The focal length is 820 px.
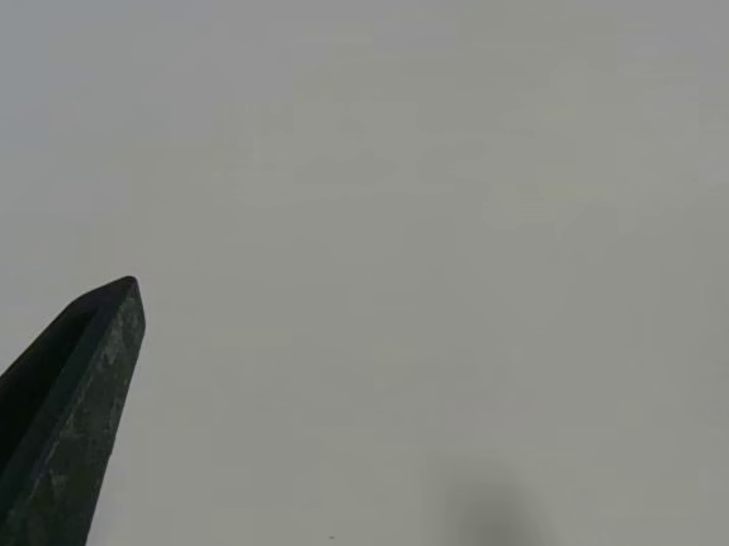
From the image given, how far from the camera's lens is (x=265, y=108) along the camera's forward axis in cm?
33.8

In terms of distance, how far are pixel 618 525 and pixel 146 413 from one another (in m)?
0.127

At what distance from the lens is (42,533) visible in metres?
0.083

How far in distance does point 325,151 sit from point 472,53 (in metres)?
0.086

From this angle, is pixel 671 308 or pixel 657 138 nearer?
pixel 671 308

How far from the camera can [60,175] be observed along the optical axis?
0.320 m

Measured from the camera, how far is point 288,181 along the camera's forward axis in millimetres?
298

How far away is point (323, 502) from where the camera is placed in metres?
0.198

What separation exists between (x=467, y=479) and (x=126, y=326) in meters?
0.109

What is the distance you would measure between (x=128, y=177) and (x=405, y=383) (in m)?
0.150

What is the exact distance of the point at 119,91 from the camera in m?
0.364

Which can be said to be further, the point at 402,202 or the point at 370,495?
the point at 402,202

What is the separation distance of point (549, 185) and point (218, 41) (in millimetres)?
187

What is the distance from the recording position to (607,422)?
204mm

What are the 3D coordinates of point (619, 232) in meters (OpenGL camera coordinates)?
(0.080, 0.012, -0.256)

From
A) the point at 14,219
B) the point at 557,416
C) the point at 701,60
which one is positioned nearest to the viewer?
the point at 557,416

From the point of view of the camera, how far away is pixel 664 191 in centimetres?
26.8

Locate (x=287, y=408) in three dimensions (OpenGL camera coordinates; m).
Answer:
(-0.021, -0.037, -0.221)

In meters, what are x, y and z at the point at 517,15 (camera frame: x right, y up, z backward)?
(0.068, 0.114, -0.369)

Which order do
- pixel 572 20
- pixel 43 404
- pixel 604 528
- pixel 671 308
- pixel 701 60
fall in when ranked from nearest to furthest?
pixel 43 404, pixel 604 528, pixel 671 308, pixel 701 60, pixel 572 20

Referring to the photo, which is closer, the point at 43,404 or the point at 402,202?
the point at 43,404

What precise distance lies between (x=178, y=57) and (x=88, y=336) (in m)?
0.299

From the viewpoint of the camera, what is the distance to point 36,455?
3.33 inches
